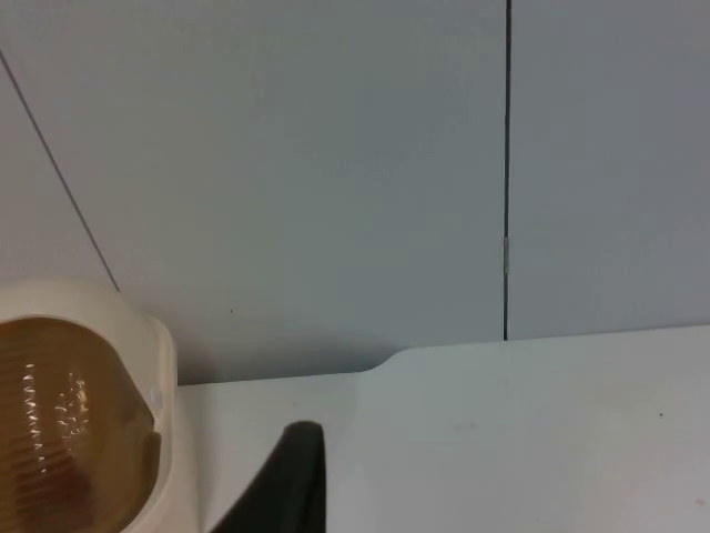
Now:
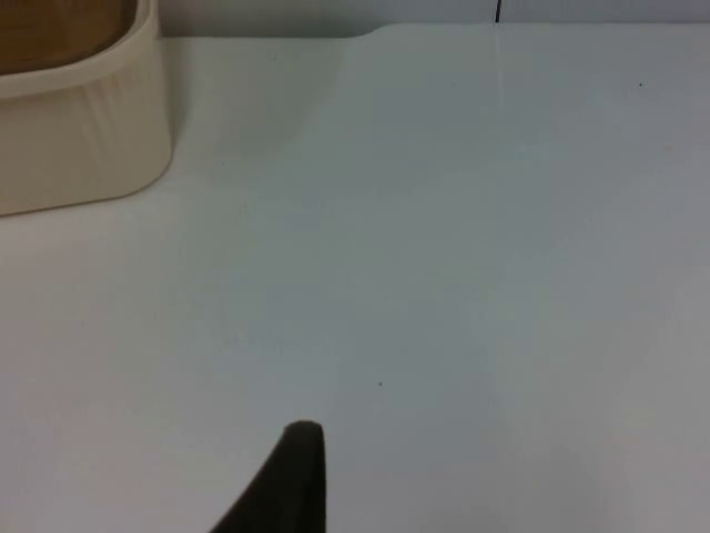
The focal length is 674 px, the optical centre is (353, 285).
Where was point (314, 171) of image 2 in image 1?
out of view
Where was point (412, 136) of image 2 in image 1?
[438, 501]
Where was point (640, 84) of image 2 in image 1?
[661, 413]
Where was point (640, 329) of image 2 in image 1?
out of view
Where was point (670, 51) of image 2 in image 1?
[684, 364]
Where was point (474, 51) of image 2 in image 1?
[487, 378]
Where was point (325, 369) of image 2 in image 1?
out of view
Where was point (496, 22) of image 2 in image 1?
[505, 340]
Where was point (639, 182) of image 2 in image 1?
out of view
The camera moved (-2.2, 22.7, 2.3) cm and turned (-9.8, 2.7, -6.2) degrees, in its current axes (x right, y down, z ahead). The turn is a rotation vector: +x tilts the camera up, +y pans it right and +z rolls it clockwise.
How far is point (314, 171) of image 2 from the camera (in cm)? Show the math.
In image 1: out of view, so can't triangulate
Estimated depth ≈ 58.5 cm
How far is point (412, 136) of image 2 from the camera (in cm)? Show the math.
In image 1: (438, 501)
Lens distortion: small
With the camera's turn undone = (438, 501) rotated by (9.8, -2.7, 6.2) degrees = (387, 385)
Shift in y = 385 - 136 = 249 px
Pixels from centre = 385 - 285 = 100 px
Depth = (focal length * move down - pixels from centre * move ahead) / shift = (674 * 22.7 - 100 * 2.3) / 249 = (15299.8 - 230) / 249 = 15069.8 / 249 = 60.5 cm
